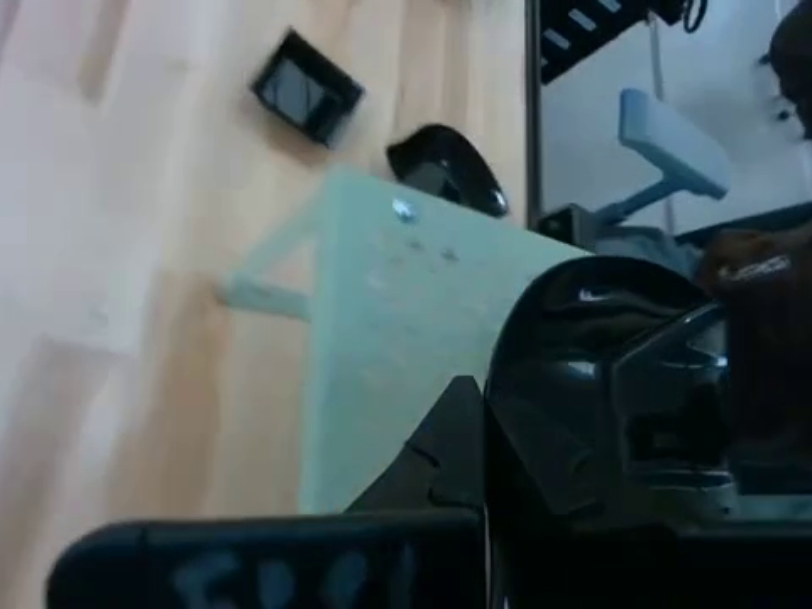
Q: is the square black plate at (303, 87) thinner than 0.04 m across
A: nope
Q: Depth of the square black plate at (303, 87) from the viewer in metres?
A: ~0.353 m
